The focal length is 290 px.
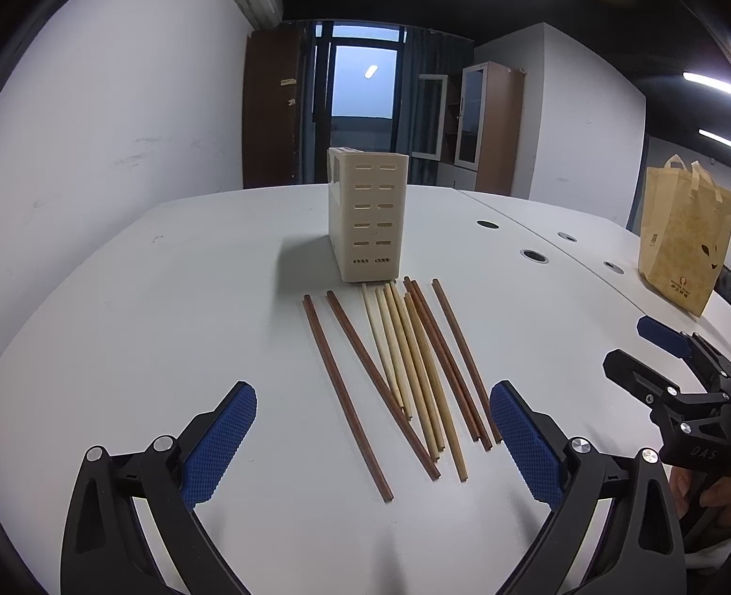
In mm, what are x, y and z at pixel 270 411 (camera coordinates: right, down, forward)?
(-73, 86, 201)

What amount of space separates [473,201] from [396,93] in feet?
9.61

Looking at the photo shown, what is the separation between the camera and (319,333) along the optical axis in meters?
0.28

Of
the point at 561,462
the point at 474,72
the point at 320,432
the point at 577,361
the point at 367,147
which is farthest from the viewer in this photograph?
the point at 367,147

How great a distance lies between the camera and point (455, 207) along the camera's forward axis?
0.75 meters

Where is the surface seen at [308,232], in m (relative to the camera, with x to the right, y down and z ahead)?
(-0.108, -0.124, 0.532)

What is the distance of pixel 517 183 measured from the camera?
226.6 cm

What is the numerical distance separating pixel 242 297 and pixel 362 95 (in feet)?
11.60

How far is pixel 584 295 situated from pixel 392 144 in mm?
3375

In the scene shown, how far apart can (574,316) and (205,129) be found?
173.1 cm

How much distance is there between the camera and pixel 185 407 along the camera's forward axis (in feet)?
0.63

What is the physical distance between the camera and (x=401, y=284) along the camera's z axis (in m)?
0.38

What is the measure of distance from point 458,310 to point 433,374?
0.363 feet

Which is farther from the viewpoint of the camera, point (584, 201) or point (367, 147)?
point (367, 147)

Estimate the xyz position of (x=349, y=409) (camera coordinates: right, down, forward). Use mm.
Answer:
(-13, 85, 209)

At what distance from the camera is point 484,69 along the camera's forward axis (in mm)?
1788

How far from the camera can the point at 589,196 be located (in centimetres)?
214.5

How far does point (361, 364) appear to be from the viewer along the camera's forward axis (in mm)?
253

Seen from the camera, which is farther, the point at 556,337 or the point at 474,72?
the point at 474,72

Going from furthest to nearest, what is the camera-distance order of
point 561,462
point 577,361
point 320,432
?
point 577,361
point 320,432
point 561,462

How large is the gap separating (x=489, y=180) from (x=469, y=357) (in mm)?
2571

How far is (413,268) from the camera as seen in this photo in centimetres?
41.2

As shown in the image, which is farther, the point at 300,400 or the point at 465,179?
the point at 465,179
